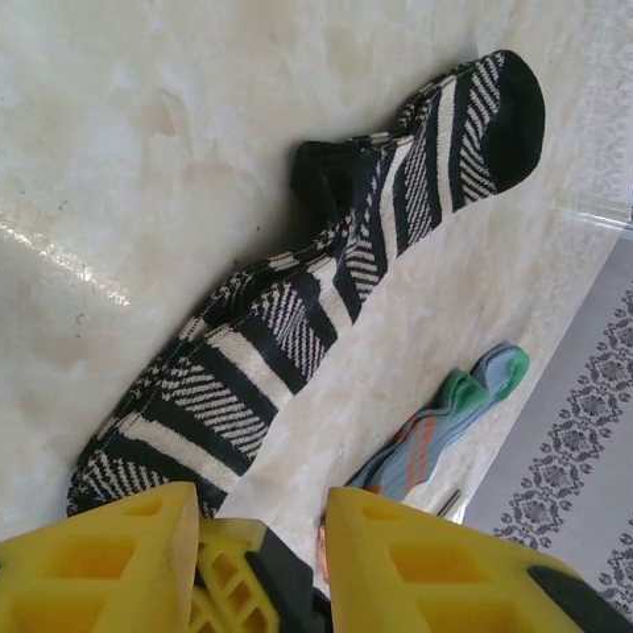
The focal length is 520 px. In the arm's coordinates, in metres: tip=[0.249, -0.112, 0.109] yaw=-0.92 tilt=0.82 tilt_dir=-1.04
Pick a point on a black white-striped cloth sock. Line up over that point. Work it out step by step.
Black white-striped cloth sock: at (466, 139)
Where the gripper would land: (21, 320)
Gap right in the picture ≈ 0.225 m
Gap up in the picture ≈ 0.023 m
Picture right, in the arm's axes = (cos(yaw), sin(yaw)) = (cos(-0.92), sin(-0.92)) = (0.606, -0.796)
Picture up, in the arm's axes = (-sin(yaw), cos(yaw)) = (0.796, 0.606)
Move = gap right · picture right + gap up · picture up = 0.225 · (0.606, -0.796) + 0.023 · (0.796, 0.606) = (0.155, -0.165) m
Target = tip + move = (0.249, -0.112) + (0.155, -0.165) = (0.404, -0.277) m
Distance to move = √(0.155² + (-0.165)²) = 0.226 m
Lined up already (within 0.02 m)? 0.226 ≥ 0.02, so no
